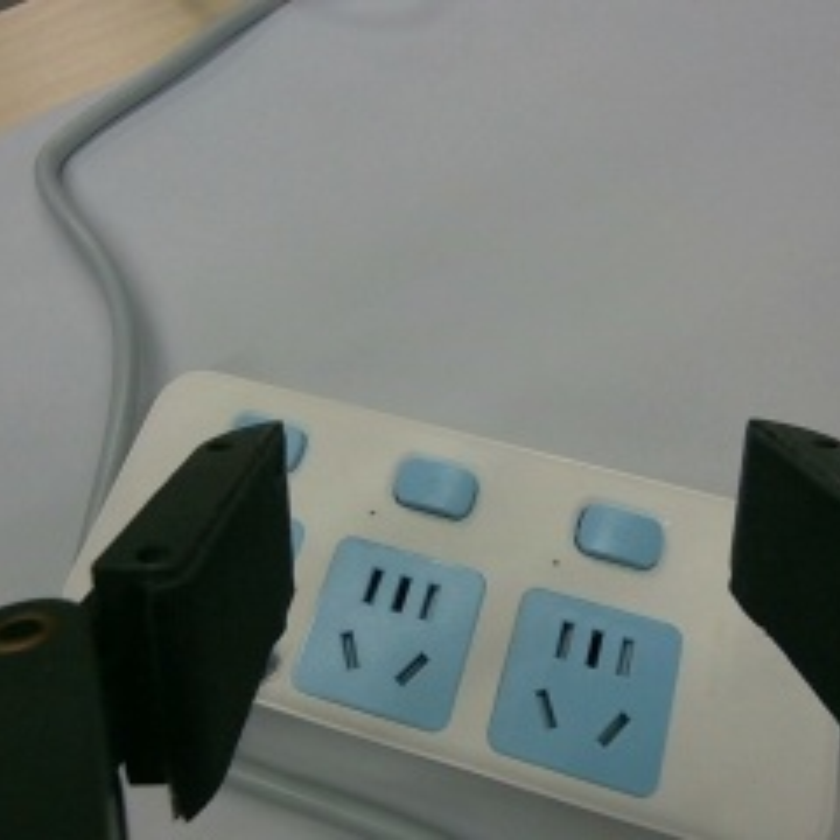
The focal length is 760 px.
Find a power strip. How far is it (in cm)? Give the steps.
Pixel: (523, 642)
Endpoints: (434, 760), (512, 448)
Span in the image = √((512 - 434)² + (760 - 448)²) = 322 px
Real span ≈ 6.9 cm
Distance = focal length · real span / span in the image = 760 · 6.9 / 322 = 16.3 cm
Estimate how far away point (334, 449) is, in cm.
18.0
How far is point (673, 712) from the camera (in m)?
0.153
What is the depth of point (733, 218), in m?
0.240
